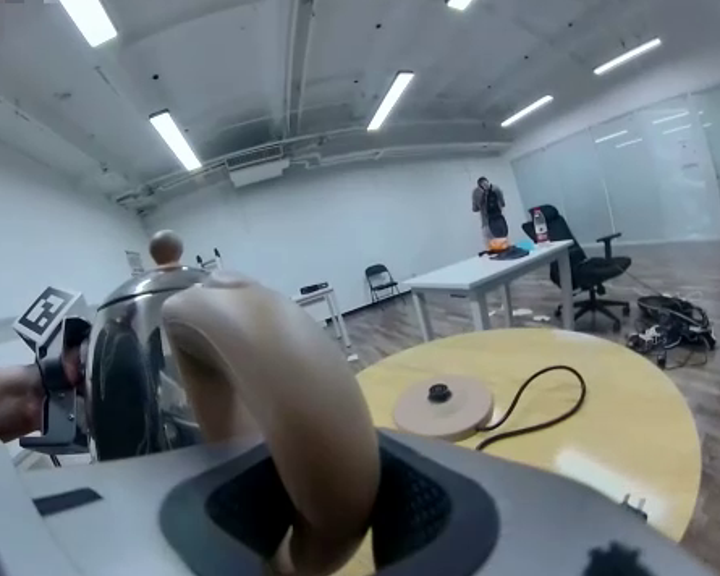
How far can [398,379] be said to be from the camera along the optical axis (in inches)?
19.71

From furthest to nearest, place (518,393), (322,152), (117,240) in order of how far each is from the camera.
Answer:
(322,152) → (117,240) → (518,393)

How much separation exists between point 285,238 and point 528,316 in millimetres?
3726

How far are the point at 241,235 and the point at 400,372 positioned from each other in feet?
13.609

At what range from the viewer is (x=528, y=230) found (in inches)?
79.05

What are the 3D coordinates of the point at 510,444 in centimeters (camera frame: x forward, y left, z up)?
(25.7, -19.8, -19.6)

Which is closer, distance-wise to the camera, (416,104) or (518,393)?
(518,393)

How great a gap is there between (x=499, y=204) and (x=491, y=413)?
14.651 feet

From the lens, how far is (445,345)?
1.958ft

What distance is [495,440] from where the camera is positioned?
0.269 meters

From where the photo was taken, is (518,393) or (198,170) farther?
(198,170)

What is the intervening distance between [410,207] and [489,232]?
1.602 meters

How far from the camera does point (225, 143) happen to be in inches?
127.61

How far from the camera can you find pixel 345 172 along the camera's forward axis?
4424 mm

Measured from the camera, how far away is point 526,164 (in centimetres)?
491.7

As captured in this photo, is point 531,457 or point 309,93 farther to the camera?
point 309,93

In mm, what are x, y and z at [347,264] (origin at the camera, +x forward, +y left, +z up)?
(4460, 233, 431)

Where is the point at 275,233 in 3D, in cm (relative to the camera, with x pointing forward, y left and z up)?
(407.9, 145.6, 96.3)

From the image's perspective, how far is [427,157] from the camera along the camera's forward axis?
494.8 cm

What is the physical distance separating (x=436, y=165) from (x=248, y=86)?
3.980 meters

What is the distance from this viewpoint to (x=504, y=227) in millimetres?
3885

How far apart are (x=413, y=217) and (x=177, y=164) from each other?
14.245 ft

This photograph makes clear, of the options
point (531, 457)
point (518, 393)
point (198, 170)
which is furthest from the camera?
point (198, 170)
